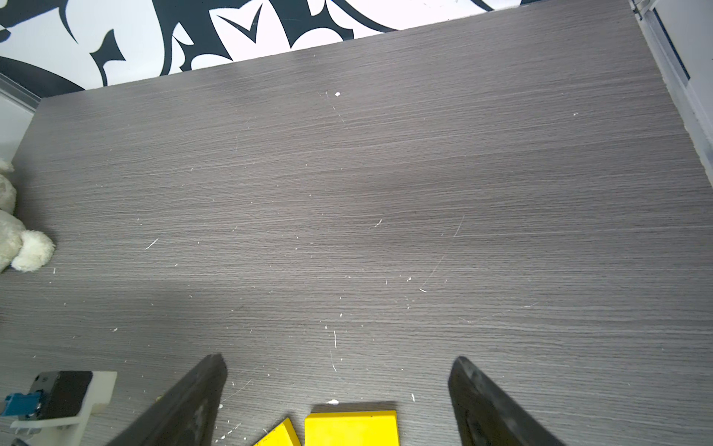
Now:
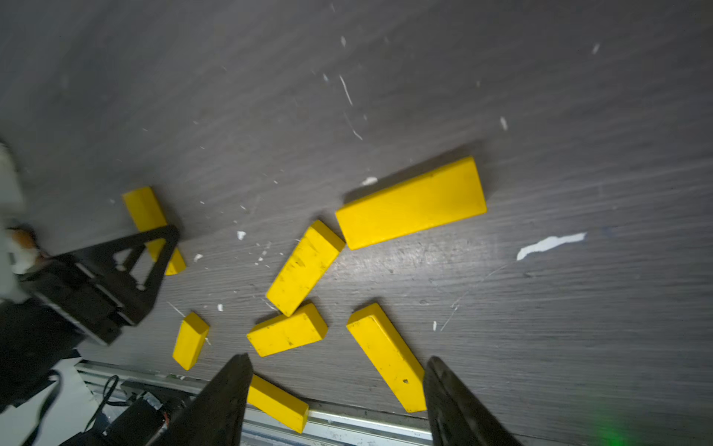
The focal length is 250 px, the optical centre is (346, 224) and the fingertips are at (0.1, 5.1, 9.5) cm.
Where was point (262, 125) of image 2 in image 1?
[277, 334]
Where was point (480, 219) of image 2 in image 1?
out of view
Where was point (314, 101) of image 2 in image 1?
[315, 336]
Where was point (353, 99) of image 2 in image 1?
[337, 346]
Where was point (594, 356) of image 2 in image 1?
out of view
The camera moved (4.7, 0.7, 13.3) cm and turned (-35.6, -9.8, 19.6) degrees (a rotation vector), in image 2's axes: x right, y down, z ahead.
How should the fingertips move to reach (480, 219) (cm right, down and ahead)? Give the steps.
Same point in image 1: out of view, so can't triangulate
Depth by eye ≈ 15.3 cm
Right of the camera = (x − centre x) × depth / focal length = (480 − 346) × 15.3 / 250 = 8.2 cm
Down from the camera = (y − centre y) × depth / focal length = (219 − 224) × 15.3 / 250 = -0.3 cm
From the fingertips = (right, down, depth) − fingertips = (8.2, -0.3, 15.3) − (0.1, 5.1, 9.5) = (8.1, -5.4, 5.8) cm
Between the fingers? no
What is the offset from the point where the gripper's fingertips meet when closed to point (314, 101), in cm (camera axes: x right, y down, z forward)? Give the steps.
Same point in image 1: (315, 336)
Lens distortion: small, but non-square pixels can throw off triangulation
Depth by eye ≈ 16.8 cm
Right of the camera ≈ -2.2 cm
Down from the camera ≈ -7.7 cm
From the fingertips = (right, down, depth) − fingertips = (-2.2, -7.7, 16.8) − (0.1, 5.1, 9.5) = (-2.3, -12.8, 7.3) cm
Between the fingers? no
